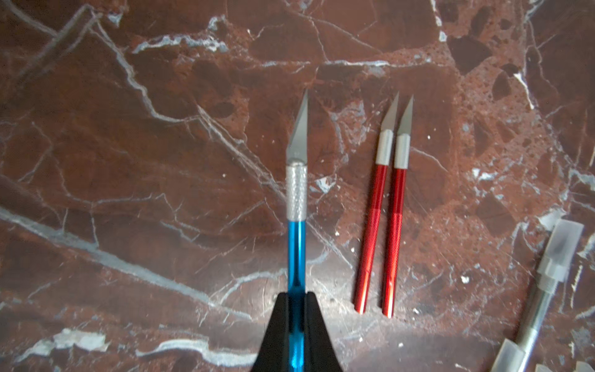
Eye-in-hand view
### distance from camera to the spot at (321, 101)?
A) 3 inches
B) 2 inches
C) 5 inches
C

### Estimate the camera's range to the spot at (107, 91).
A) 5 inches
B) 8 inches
A

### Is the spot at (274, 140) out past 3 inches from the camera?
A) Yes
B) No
A

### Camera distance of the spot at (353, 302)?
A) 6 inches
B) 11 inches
A

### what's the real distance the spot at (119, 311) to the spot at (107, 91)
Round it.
5 inches.

